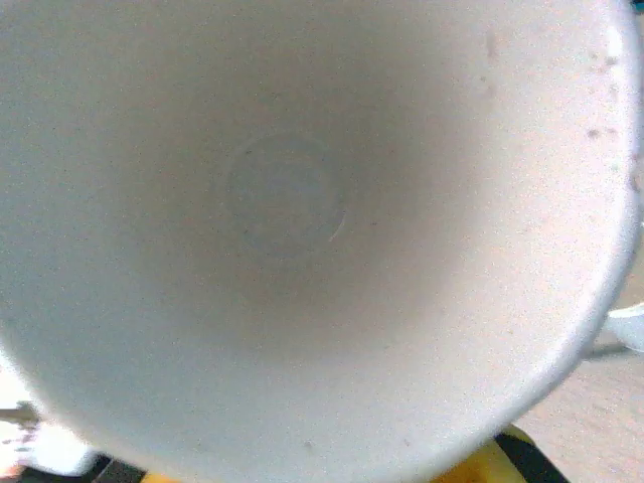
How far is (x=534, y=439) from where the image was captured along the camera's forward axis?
364mm

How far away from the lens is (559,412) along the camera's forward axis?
36.1cm

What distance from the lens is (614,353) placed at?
12.80 inches

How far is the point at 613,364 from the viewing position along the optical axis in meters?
0.347

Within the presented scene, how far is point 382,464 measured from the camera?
53 millimetres

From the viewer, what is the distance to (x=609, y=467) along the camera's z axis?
31.0cm

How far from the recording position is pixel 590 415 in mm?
340

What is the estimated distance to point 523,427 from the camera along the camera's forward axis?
37.9 cm
